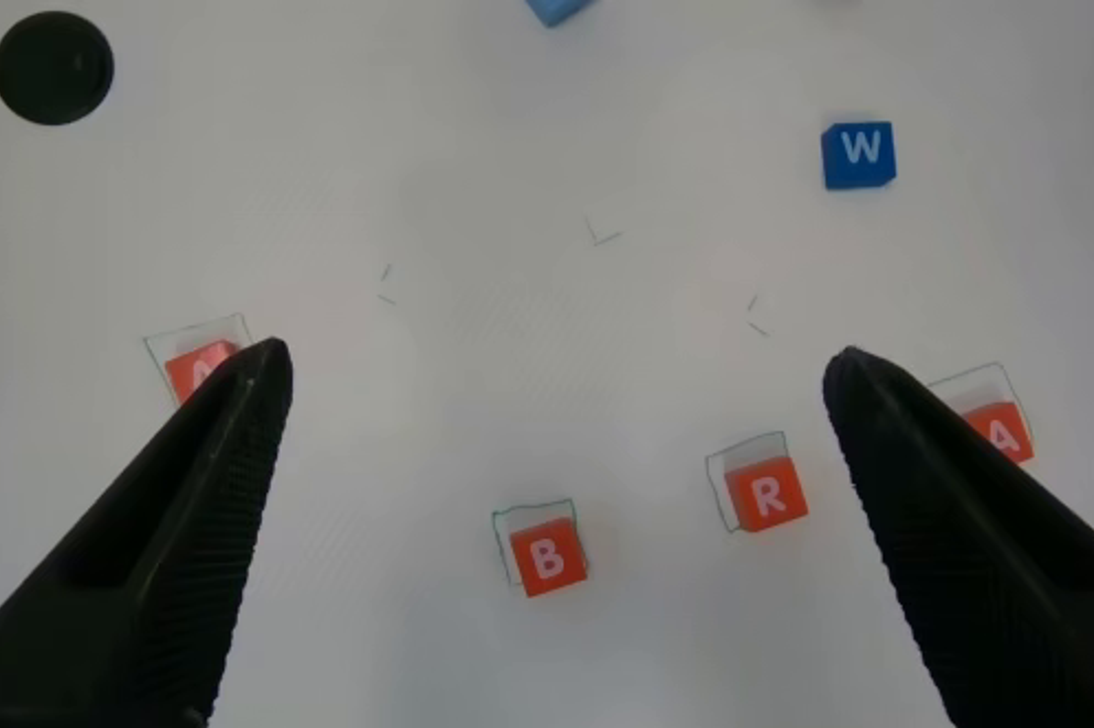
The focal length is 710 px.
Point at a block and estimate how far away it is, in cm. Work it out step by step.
Location: (859, 150)
Edges: (824, 158), (895, 153)
Apparent size = sqrt((895 - 824)^2 + (158 - 153)^2) = 71 px
True size ≈ 3.4 cm
Depth = focal length * true size / apparent size = 710 * 3.4 / 71 = 34.0 cm
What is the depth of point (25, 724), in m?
0.06
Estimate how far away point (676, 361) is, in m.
0.35
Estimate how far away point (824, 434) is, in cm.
35.5
